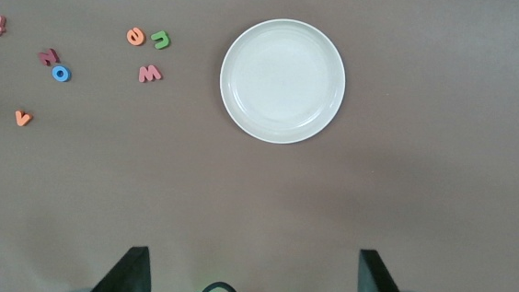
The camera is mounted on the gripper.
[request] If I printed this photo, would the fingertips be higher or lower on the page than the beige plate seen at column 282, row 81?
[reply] Lower.
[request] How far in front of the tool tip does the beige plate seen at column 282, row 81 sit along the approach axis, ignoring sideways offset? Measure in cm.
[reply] 43.2 cm.
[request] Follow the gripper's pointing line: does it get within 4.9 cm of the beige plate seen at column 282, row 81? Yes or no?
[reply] No.
